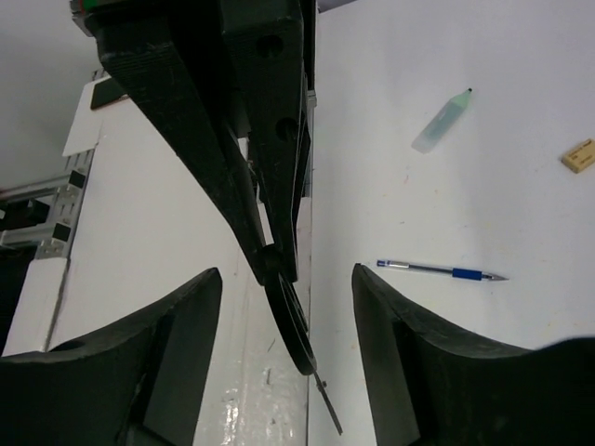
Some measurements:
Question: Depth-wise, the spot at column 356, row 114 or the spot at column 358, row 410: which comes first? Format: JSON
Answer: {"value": "spot at column 358, row 410"}

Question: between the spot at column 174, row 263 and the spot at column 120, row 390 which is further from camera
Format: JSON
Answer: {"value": "spot at column 174, row 263"}

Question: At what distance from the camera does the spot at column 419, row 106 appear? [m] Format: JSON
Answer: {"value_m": 0.493}

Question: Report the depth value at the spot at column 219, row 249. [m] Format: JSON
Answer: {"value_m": 0.551}

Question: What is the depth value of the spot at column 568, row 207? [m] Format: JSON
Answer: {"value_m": 0.378}

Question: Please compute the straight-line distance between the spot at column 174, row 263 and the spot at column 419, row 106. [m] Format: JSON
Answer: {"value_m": 0.430}

